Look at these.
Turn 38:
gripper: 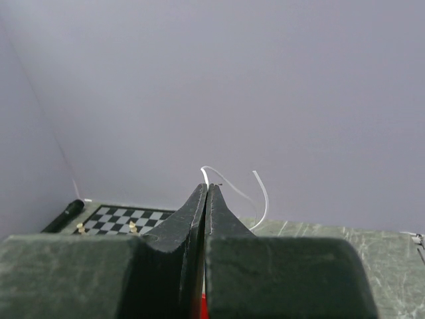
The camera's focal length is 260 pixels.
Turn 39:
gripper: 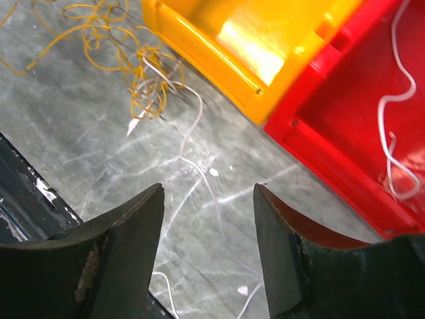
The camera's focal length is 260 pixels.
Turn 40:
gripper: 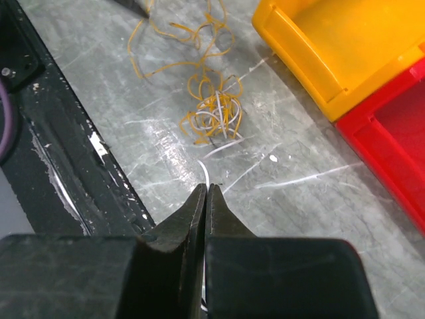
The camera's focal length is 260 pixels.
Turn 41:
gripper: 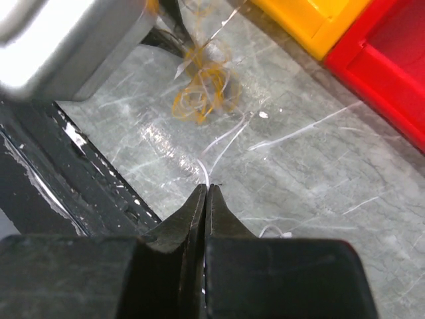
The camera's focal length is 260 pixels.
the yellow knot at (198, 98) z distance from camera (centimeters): 24
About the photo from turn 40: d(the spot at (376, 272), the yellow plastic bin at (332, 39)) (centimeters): 22
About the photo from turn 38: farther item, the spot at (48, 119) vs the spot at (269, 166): spot at (48, 119)
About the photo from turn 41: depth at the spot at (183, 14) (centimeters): 25
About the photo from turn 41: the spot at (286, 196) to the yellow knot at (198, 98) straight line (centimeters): 12
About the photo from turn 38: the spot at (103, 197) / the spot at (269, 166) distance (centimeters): 67
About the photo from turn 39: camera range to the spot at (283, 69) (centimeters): 14
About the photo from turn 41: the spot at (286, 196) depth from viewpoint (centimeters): 22
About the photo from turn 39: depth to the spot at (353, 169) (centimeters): 15
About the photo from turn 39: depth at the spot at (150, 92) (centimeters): 23
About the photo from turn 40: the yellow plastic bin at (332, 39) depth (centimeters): 25
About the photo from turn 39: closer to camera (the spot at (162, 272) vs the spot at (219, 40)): spot at (219, 40)
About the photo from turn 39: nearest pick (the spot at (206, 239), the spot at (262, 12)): spot at (262, 12)
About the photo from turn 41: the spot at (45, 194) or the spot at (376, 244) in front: spot at (376, 244)
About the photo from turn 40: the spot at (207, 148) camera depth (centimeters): 26
